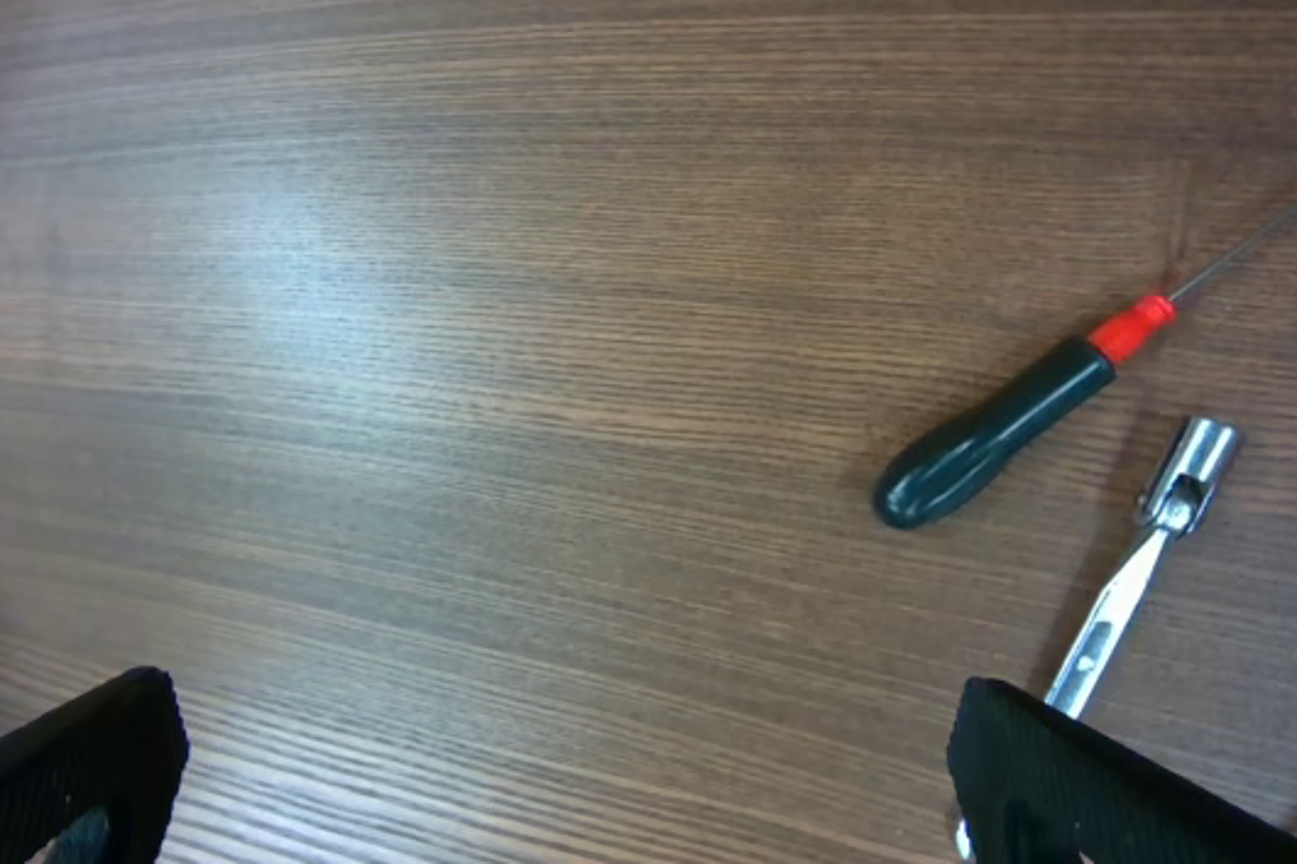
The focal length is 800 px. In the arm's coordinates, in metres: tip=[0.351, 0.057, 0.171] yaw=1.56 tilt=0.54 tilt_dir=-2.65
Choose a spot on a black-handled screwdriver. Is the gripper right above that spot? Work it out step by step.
Black-handled screwdriver: pixel (955, 458)
Spot straight below the gripper: (715, 546)
Gap right in the image ≈ 0.073 m
Gap up in the image ≈ 0.031 m
Image right, in the arm's axes = (cos(yaw), sin(yaw)) = (cos(1.56), sin(1.56)) = (0.011, 1.000)
Image up, in the arm's axes = (-sin(yaw), cos(yaw)) = (-1.000, 0.011)
Move = gap right × image right + gap up × image up = 0.073 × (0.011, 1.000) + 0.031 × (-1.000, 0.011) = (-0.030, 0.073) m
New position = tip + move = (0.351, 0.057) + (-0.030, 0.073) = (0.321, 0.130) m
Length of the move = √((-0.030)² + 0.073²) = 0.079 m
Lined up (within 0.02 m)? 0.079 ≥ 0.02, so no
